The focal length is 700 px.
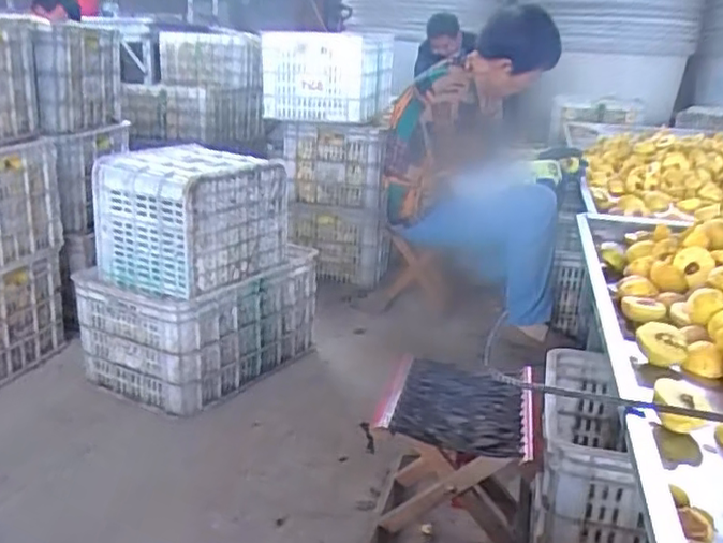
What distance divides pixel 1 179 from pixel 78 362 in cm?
49.7

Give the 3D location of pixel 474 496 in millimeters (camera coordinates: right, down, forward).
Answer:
(191, 380, 1181)

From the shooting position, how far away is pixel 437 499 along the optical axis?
115.8 centimetres

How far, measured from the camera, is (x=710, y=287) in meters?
1.079

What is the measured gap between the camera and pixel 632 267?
4.178 feet

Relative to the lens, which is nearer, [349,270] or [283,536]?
[283,536]

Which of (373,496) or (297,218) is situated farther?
(297,218)

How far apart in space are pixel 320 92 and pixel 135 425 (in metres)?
1.203

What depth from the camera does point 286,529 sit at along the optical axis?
1221 mm

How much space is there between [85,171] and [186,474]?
0.900m

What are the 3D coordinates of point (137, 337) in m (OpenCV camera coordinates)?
(-0.487, 0.144, 1.521)

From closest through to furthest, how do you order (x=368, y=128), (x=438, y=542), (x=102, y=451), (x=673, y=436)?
1. (x=673, y=436)
2. (x=438, y=542)
3. (x=102, y=451)
4. (x=368, y=128)

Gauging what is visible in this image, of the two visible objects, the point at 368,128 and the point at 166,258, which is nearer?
the point at 166,258

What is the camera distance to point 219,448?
139.6 centimetres

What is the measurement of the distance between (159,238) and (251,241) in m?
0.217

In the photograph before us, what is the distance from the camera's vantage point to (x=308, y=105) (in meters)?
2.225

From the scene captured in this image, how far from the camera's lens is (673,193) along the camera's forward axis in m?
2.056

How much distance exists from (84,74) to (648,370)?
60.45 inches

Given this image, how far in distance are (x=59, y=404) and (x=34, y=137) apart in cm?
62.9

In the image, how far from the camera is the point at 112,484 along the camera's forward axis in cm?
130.6

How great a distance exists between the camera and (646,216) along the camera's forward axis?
6.004 ft

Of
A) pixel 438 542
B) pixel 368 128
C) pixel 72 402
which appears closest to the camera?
pixel 438 542

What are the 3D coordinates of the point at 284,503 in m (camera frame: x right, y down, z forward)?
(-0.139, 0.420, 1.263)
